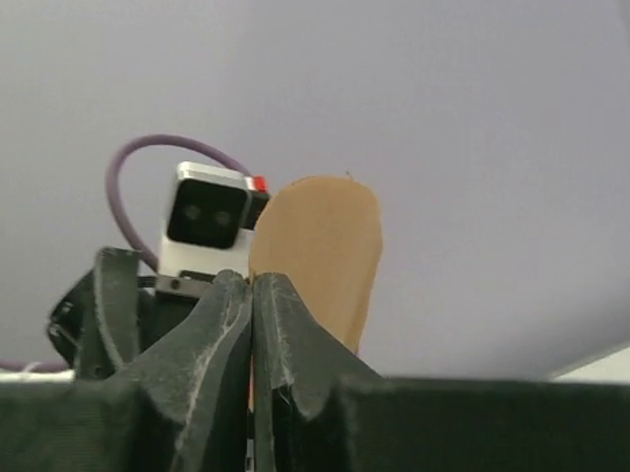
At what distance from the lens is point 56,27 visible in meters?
0.654

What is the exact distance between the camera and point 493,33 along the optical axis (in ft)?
2.469

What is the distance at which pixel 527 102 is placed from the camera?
30.96 inches

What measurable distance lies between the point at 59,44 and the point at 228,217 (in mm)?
469

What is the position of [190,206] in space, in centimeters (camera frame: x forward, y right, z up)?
(32.4, -7.0, 1.6)

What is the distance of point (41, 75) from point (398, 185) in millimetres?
469

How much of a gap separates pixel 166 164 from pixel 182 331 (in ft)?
2.131

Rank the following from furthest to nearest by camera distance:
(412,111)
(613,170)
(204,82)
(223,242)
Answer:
1. (613,170)
2. (412,111)
3. (204,82)
4. (223,242)

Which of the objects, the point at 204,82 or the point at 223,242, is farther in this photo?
the point at 204,82

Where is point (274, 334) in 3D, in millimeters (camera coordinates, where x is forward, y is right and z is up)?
(101, -7, -17)

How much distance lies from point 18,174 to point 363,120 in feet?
1.439

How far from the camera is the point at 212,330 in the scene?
0.335ft

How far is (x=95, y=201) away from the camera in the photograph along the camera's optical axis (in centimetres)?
71.9

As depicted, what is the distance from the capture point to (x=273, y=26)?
700mm

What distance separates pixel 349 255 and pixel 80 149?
61.3 cm

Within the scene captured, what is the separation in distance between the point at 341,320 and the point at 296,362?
0.260 ft

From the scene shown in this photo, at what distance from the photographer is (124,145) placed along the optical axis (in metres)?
0.706

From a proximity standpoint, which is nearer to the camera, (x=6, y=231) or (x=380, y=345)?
(x=6, y=231)

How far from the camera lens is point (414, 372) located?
2.852 ft

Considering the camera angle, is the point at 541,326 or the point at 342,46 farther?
the point at 541,326

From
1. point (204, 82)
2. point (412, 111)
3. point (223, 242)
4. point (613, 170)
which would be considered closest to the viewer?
point (223, 242)

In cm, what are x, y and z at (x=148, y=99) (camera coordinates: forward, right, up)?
(69.7, -20.5, 16.7)

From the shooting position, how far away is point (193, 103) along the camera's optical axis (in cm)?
70.8
